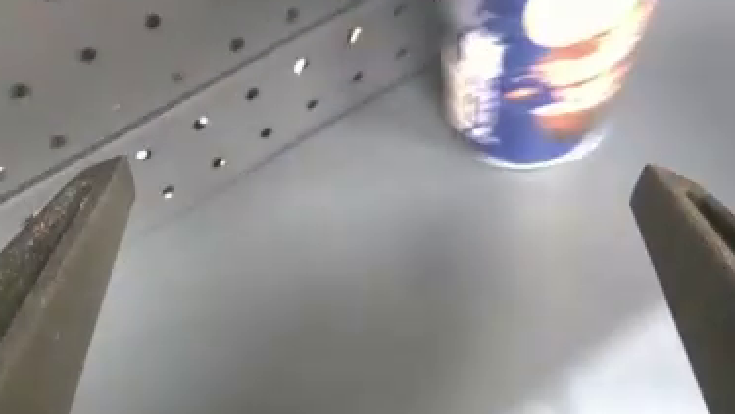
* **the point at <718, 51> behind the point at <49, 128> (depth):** 108 mm
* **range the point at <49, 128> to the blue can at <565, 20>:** 181 mm
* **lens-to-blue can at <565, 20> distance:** 217 mm
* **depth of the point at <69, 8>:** 195 mm
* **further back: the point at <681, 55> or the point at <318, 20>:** The point at <681, 55>
